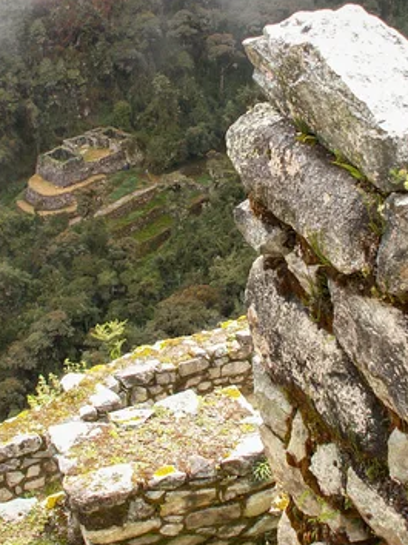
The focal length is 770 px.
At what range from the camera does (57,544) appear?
15.0ft

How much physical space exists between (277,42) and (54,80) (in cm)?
3438

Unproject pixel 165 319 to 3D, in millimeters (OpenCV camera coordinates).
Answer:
(-919, 1121, 18629)

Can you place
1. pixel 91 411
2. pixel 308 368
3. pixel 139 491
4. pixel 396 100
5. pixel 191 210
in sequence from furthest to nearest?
pixel 191 210, pixel 91 411, pixel 139 491, pixel 308 368, pixel 396 100

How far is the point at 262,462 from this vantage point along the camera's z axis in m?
4.42

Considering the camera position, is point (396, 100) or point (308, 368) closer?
point (396, 100)

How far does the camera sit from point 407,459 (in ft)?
7.25

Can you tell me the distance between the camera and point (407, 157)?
6.63ft

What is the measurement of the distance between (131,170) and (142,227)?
4.04 metres

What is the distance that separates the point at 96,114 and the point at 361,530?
35.0m

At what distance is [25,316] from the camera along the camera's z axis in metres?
23.6

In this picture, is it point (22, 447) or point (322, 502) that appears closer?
point (322, 502)

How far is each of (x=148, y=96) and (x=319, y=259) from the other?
3412cm

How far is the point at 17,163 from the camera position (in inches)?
1332

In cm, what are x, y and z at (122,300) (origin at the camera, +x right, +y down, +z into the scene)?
(-240, 83, 2289)

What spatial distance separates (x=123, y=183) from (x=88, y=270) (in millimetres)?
6923

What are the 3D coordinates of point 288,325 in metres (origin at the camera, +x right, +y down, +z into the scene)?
(0.30, 0.19, 2.72)

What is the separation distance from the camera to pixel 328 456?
2.66 meters

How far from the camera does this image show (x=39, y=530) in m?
4.69

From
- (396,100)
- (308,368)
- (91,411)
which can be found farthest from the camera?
(91,411)

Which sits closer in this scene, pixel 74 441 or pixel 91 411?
pixel 74 441

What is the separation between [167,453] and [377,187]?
9.25 feet

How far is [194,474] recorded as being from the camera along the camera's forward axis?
431 centimetres
